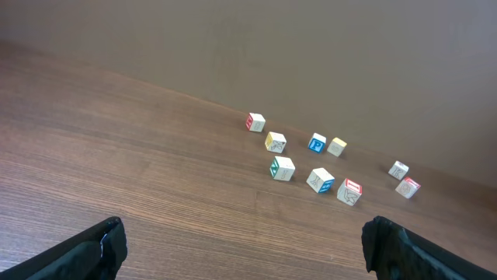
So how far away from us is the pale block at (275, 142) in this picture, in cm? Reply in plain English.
49.8cm or so.
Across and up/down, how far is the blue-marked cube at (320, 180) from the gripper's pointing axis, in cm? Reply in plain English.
You'd move 12.0cm right and 17.8cm down.
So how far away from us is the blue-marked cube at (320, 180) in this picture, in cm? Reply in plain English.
43.1cm or so.
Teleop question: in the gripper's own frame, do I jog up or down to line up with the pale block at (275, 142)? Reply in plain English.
Move down.
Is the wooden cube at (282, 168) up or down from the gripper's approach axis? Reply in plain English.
It's down.
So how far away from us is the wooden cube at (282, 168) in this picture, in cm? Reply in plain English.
42.0cm or so.
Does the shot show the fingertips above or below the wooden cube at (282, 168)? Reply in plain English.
In the shot, the fingertips are below the wooden cube at (282, 168).
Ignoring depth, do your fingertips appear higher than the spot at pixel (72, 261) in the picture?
Yes.
